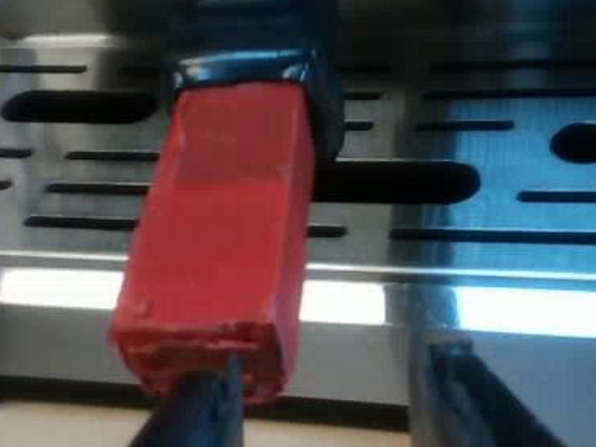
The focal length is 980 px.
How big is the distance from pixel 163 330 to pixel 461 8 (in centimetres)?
23.5

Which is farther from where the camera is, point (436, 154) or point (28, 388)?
point (28, 388)

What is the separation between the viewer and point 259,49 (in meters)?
0.161

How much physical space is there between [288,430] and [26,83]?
16.1 cm

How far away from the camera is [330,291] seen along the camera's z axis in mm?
259

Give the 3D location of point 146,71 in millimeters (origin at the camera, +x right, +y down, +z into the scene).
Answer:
(-54, -54, 352)

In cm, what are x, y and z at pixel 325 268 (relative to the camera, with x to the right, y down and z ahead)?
(0.7, 1.2, 26.3)

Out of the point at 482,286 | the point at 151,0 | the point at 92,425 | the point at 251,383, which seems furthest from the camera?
the point at 151,0

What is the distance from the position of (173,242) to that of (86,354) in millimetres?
158

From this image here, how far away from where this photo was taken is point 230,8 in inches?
6.78

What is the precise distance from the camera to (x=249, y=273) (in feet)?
0.420

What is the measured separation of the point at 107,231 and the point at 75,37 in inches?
4.49

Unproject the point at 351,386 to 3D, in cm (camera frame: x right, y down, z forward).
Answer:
(1.4, 4.4, 26.6)

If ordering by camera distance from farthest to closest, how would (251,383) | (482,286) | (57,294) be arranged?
(57,294), (482,286), (251,383)

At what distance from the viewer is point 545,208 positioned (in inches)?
10.45

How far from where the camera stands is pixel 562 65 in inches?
12.29

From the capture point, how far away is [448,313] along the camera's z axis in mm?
248

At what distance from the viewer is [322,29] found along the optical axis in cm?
16.9

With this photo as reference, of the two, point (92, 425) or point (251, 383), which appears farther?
point (92, 425)

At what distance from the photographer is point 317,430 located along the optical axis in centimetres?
29.4

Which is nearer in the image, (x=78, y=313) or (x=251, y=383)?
(x=251, y=383)

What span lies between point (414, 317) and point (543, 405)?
0.134ft
